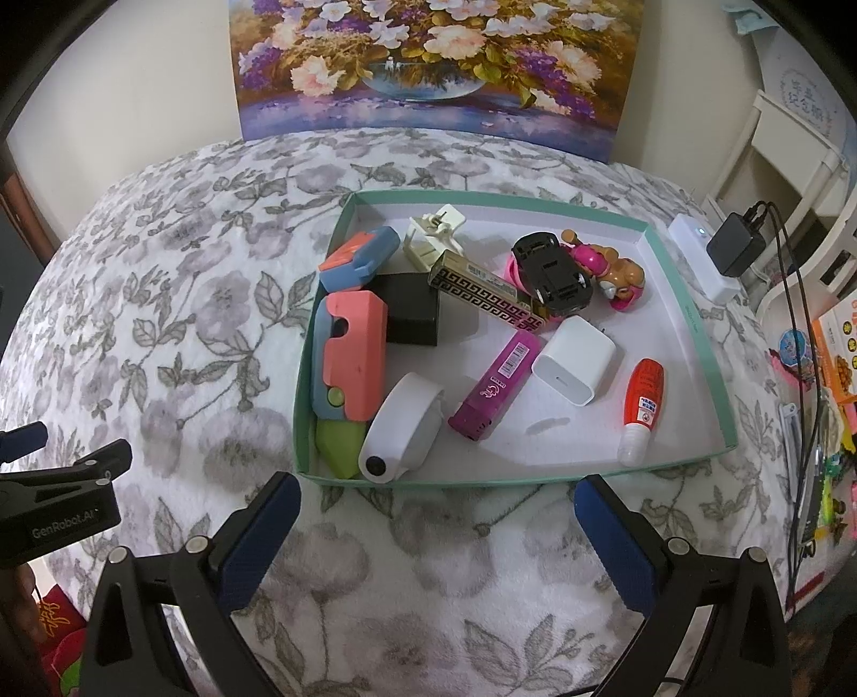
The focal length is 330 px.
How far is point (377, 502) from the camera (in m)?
0.17
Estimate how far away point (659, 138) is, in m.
0.35
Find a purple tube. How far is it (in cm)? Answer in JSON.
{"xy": [495, 390], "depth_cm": 19.0}
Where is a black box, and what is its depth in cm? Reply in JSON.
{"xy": [412, 301], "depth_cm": 19.4}
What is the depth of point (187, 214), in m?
0.29
